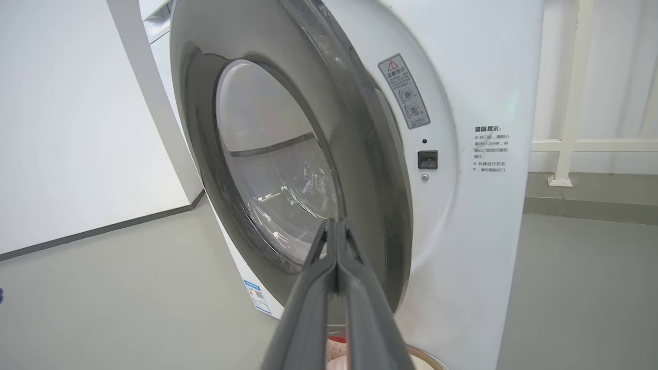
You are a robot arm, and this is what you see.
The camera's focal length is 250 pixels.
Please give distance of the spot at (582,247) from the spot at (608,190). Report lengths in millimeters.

Approximately 334 mm

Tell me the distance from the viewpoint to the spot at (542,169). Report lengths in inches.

Approximately 42.4 in

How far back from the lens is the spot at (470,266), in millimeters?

Approximately 319 mm

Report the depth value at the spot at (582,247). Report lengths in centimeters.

Approximately 76.3 cm

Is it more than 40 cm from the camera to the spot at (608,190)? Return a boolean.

True

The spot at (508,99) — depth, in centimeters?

Approximately 22.6 cm

